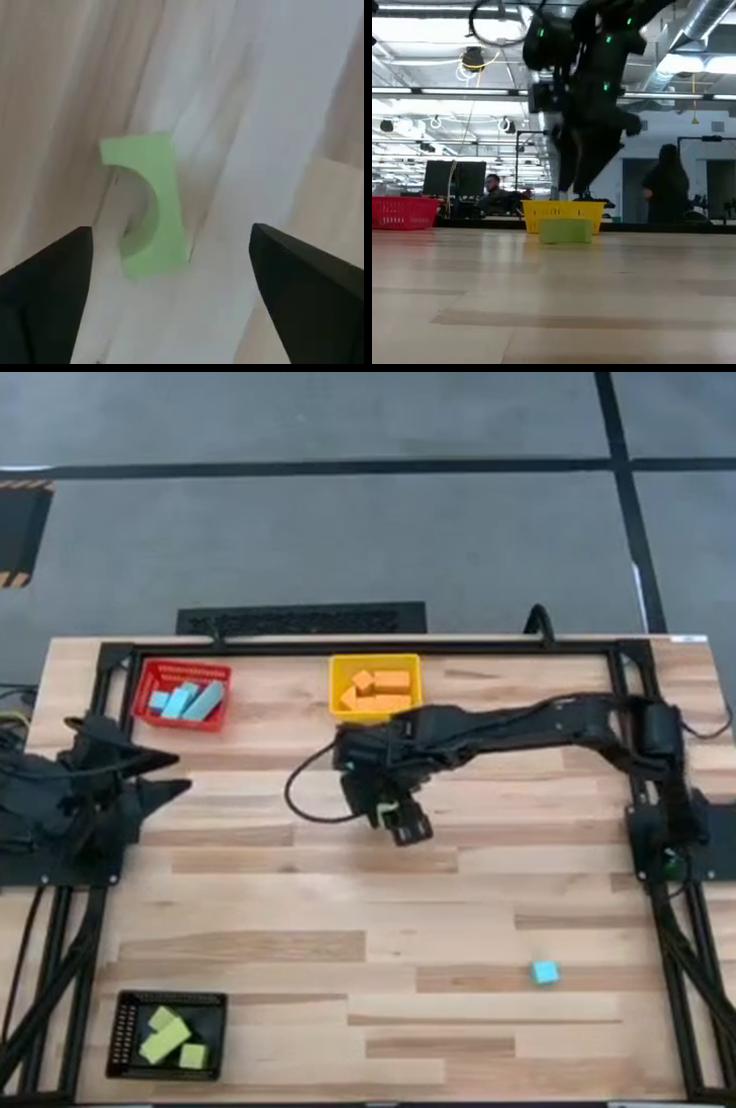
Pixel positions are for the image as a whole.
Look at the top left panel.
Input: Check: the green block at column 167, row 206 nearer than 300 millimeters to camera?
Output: yes
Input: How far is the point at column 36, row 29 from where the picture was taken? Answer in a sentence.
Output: The camera's distance to the point at column 36, row 29 comes out to 149 millimeters.
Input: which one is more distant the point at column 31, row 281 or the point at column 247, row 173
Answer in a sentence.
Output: In this photo, of the point at column 31, row 281 and the point at column 247, row 173, the more distant one is the point at column 247, row 173.
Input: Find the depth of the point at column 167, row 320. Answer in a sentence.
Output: In this image, the depth of the point at column 167, row 320 is roughly 182 millimeters.
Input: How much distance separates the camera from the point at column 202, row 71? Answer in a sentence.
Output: The camera sees the point at column 202, row 71 at a depth of 172 millimeters.
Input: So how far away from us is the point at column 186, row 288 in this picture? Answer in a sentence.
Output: Along the camera's viewing axis, the point at column 186, row 288 is 182 millimeters out.
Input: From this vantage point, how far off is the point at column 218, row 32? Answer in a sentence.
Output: The range from the camera to the point at column 218, row 32 is 173 millimeters.
